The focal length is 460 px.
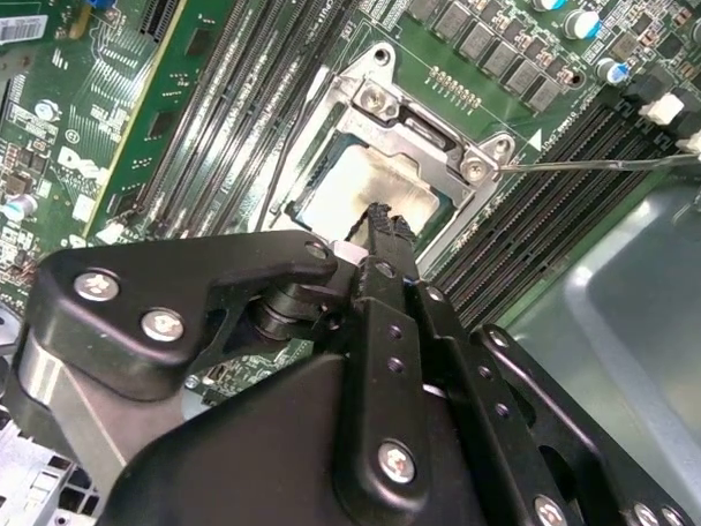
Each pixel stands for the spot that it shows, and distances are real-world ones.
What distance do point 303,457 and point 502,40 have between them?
147mm

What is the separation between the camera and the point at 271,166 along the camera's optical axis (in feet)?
0.578

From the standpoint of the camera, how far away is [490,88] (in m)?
0.162

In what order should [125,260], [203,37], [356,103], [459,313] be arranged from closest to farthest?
1. [125,260]
2. [203,37]
3. [356,103]
4. [459,313]

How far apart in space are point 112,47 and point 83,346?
0.134 m

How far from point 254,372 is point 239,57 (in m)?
0.150

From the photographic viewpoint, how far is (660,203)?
0.180 meters

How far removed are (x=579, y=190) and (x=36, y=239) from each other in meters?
0.228

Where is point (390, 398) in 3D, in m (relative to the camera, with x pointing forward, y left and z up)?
(0.074, -0.006, -0.022)

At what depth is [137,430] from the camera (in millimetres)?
63

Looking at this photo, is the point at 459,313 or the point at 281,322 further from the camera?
the point at 459,313

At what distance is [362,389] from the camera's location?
7.3 cm

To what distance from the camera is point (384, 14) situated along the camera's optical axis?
150 mm

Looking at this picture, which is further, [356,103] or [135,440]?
[356,103]

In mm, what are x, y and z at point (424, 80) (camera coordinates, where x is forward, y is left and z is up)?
(161, -26, 64)

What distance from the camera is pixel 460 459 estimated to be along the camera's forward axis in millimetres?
78

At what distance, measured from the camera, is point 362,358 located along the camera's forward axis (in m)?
0.081

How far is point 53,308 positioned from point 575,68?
6.70 inches

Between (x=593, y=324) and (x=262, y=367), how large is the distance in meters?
0.153

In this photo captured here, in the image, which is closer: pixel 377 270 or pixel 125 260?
pixel 125 260

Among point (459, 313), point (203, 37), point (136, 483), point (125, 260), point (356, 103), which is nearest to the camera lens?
point (136, 483)

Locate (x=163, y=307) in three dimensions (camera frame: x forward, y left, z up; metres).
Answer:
(0.072, 0.030, -0.007)

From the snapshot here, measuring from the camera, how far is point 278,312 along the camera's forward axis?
106 mm
